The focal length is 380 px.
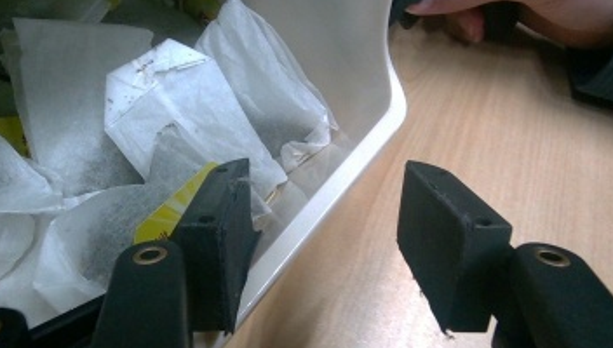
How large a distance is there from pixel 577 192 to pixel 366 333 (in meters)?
0.131

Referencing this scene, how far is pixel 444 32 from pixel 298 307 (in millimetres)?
195

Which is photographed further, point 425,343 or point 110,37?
point 425,343

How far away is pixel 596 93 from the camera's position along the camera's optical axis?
8.16 inches

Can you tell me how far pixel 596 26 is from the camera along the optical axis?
0.194m

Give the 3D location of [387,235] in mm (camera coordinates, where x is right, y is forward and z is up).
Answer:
(35, 166, -27)

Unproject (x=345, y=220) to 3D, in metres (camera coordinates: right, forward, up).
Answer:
(0.017, 0.167, -0.020)

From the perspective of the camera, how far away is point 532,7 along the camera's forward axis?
0.627 feet

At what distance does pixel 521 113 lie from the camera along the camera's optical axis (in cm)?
21.4

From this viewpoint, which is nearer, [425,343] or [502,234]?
[502,234]

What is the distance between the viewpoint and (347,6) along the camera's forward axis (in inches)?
4.91

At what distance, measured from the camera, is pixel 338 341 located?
0.463ft

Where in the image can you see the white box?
(359, 134)

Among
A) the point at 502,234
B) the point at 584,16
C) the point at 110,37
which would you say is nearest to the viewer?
the point at 502,234

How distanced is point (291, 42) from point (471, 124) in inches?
4.57

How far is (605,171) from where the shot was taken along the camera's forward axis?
7.85 inches

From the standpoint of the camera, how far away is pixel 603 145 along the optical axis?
209 mm

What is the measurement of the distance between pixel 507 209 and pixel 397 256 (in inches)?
2.46

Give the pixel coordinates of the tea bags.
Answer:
[175,101]
